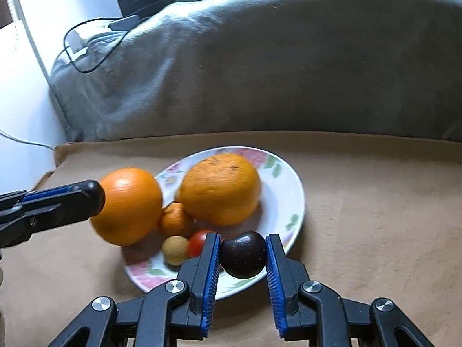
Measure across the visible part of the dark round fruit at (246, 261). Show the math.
Real size ≈ 2.1 cm
Edge pixels: (236, 236), (252, 276)
Size in the image = √((252 − 236)² + (276 − 236)²) = 43 px
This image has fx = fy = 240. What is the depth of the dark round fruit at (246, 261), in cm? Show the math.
Depth = focal length × real size ÷ size in the image = 240 × 2.1 ÷ 43 = 11.7 cm
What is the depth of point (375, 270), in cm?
15.8
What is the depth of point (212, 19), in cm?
22.0
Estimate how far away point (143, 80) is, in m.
0.30
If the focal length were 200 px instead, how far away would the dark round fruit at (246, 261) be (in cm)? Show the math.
Depth = focal length × real size ÷ size in the image = 200 × 2.1 ÷ 43 = 9.8 cm
